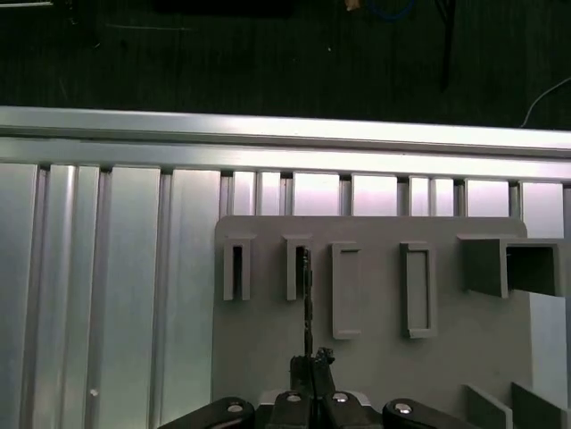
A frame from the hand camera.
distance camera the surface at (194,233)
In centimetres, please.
Its depth is about 22.8 centimetres.

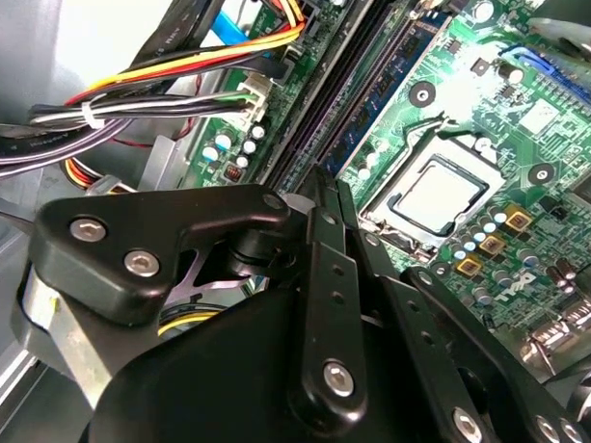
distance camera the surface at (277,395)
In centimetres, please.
Its depth is about 6.5 centimetres.

